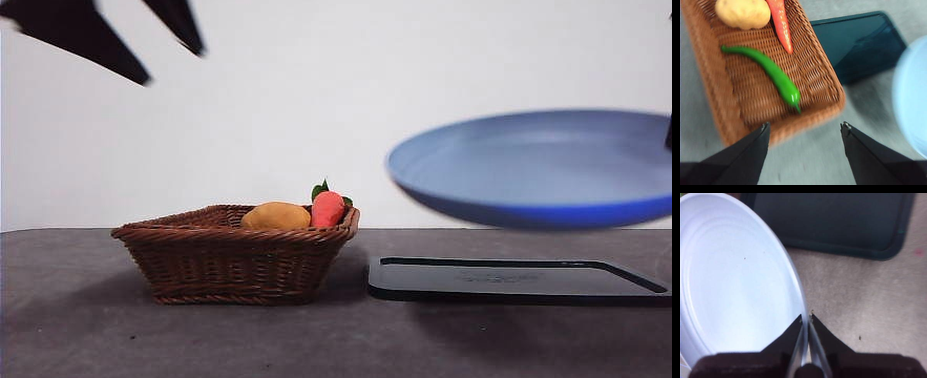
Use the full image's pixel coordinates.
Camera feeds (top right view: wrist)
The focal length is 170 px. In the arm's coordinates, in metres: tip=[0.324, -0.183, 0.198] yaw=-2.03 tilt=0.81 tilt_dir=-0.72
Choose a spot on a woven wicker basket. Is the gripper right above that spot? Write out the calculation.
Woven wicker basket: at (815, 73)
Spot straight below the gripper: (778, 151)
Gap right in the picture ≈ 0.053 m
Gap up in the picture ≈ 0.133 m
Picture right, in the arm's axes = (cos(yaw), sin(yaw)) = (cos(-2.03), sin(-2.03)) = (-0.443, -0.896)
Picture up, in the arm's axes = (-sin(yaw), cos(yaw)) = (0.896, -0.443)
Move = gap right * picture right + gap up * picture up = 0.053 * (-0.443, -0.896) + 0.133 * (0.896, -0.443) = (0.096, -0.106) m
Goal = tip + move = (0.324, -0.183) + (0.096, -0.106) = (0.420, -0.289) m
Distance to move = sqrt(0.096^2 + (-0.106)^2) = 0.143 m
Lined up (within 0.02 m)? 0.143 >= 0.02, so no
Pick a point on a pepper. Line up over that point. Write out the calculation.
Pepper: at (772, 73)
Spot straight below the gripper: (778, 151)
Gap right in the picture ≈ -0.022 m
Gap up in the picture ≈ 0.122 m
Picture right, in the arm's axes = (cos(yaw), sin(yaw)) = (cos(-2.03), sin(-2.03)) = (-0.443, -0.896)
Picture up, in the arm's axes = (-sin(yaw), cos(yaw)) = (0.896, -0.443)
Move = gap right * picture right + gap up * picture up = -0.022 * (-0.443, -0.896) + 0.122 * (0.896, -0.443) = (0.119, -0.034) m
Goal = tip + move = (0.324, -0.183) + (0.119, -0.034) = (0.443, -0.217) m
Distance to move = sqrt(0.119^2 + (-0.034)^2) = 0.124 m
Lined up already (within 0.02 m)? 0.124 >= 0.02, so no
